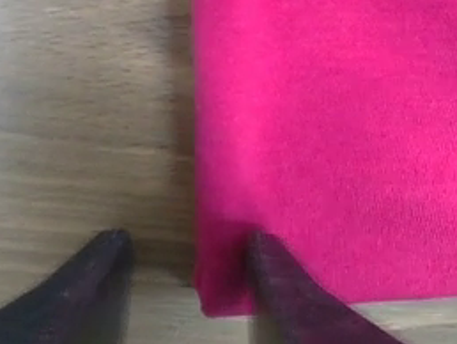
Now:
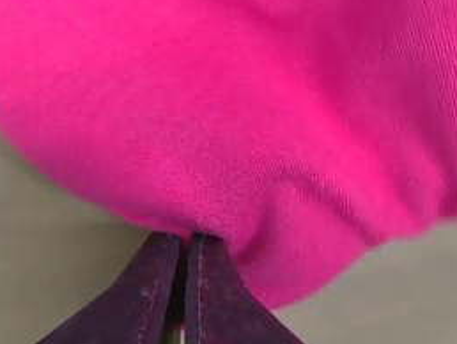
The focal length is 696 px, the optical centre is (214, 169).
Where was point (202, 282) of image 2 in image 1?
on the gripper
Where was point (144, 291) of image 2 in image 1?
on the gripper
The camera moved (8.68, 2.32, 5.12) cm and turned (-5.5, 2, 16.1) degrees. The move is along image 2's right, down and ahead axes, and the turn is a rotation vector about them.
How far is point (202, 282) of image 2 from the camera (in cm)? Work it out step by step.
Match in image 1: it moves with the camera, so can't triangulate
Depth by eye ≈ 11.0 cm
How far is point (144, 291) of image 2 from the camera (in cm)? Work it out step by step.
Match in image 1: it moves with the camera, so can't triangulate
Depth by eye ≈ 10.6 cm
